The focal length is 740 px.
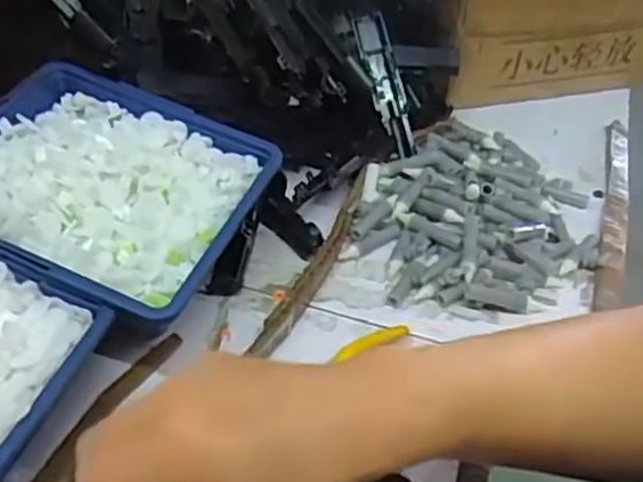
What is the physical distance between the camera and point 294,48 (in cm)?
52.1

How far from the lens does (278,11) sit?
52.0 cm

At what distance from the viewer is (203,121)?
1.470 ft

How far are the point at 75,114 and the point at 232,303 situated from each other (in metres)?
0.154

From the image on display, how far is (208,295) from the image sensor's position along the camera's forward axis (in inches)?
17.52

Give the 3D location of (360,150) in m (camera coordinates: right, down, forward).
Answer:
(0.028, -0.065, 0.526)

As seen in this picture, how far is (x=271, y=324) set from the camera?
1.328 feet

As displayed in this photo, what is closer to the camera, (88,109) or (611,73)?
(88,109)

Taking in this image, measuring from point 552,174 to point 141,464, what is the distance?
39.1cm

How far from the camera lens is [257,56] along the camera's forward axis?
1.628 ft

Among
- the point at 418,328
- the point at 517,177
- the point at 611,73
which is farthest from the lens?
the point at 611,73

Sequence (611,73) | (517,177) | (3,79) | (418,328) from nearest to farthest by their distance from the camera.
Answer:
(418,328)
(3,79)
(517,177)
(611,73)

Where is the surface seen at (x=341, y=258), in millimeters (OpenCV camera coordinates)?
(13, 11, 472)

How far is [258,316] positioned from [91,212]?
11.1 cm

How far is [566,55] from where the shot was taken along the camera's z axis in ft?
1.987

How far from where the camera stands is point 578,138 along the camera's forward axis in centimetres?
59.7

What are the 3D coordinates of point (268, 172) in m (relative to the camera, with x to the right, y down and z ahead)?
(-0.032, -0.041, 0.439)

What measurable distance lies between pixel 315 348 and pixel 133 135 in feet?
0.544

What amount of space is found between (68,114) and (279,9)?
16.6 centimetres

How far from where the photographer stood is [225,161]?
440 millimetres

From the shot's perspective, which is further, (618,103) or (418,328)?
(618,103)

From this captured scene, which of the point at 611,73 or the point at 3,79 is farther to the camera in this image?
the point at 611,73

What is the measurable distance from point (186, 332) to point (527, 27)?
1.166 ft
